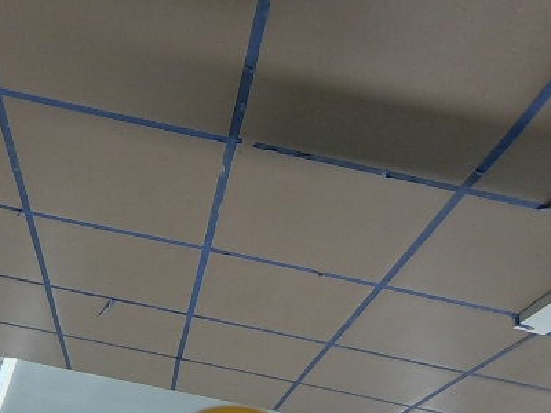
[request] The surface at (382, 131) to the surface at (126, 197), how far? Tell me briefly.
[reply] It's about 321 millimeters.
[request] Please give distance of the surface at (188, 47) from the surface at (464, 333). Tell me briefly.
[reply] That's roughly 646 millimeters.
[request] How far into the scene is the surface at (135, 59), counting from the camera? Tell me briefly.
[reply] About 562 millimeters from the camera.
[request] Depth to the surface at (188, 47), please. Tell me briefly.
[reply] Approximately 545 millimeters.
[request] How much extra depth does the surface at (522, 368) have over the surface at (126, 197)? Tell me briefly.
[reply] Looks like 305 millimeters.
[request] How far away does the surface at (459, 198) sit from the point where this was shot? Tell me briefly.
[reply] Roughly 687 millimeters.
